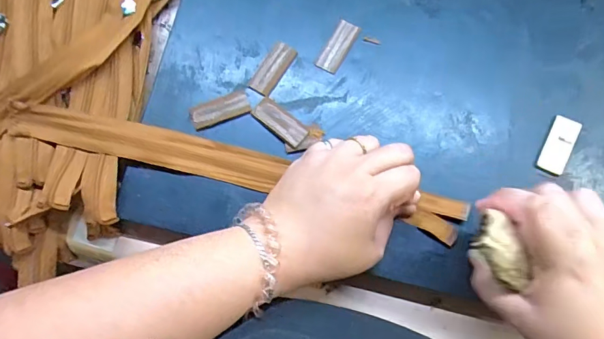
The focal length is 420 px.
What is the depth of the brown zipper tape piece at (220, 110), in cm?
35.4
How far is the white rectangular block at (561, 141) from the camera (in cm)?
34.7
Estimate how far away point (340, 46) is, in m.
0.37
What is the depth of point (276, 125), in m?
0.35
